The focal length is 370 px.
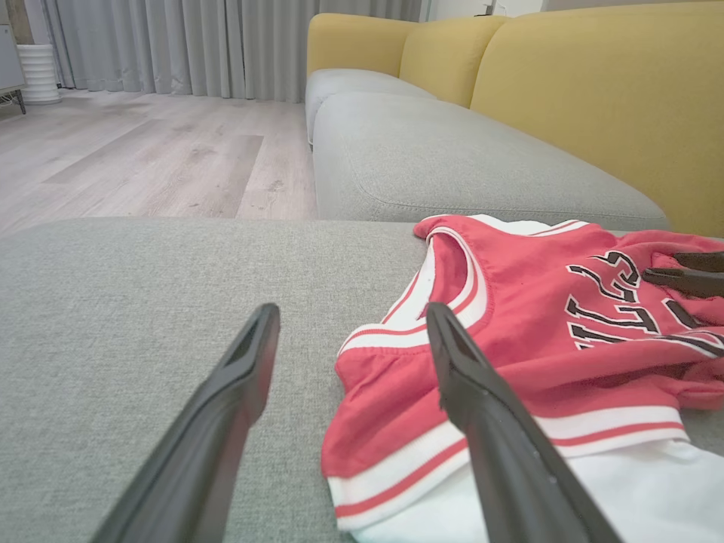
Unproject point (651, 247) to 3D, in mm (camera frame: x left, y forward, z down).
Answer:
(-233, 297, -19)

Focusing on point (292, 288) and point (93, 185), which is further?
point (93, 185)

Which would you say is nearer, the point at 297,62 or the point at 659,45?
the point at 659,45

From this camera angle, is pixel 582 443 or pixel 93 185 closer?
pixel 582 443

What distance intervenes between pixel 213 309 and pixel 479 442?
0.597ft

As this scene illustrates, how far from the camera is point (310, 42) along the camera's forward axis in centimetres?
249.6

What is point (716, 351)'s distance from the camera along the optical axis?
167 mm

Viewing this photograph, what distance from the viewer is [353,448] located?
0.451 feet

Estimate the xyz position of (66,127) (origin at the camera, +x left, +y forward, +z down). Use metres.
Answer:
(1.638, 1.979, -0.805)

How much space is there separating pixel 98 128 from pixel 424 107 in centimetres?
188.8

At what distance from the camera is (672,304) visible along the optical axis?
0.250 m

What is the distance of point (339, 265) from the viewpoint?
10.70 inches

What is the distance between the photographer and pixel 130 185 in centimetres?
134.5

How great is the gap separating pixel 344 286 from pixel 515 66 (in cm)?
127.4

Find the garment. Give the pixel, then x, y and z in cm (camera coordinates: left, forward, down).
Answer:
[532, 324], at (-9.2, 19.8, 2.9)

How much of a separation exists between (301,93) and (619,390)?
365.5 centimetres

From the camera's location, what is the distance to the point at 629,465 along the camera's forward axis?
0.462ft

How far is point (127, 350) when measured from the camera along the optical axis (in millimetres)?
182
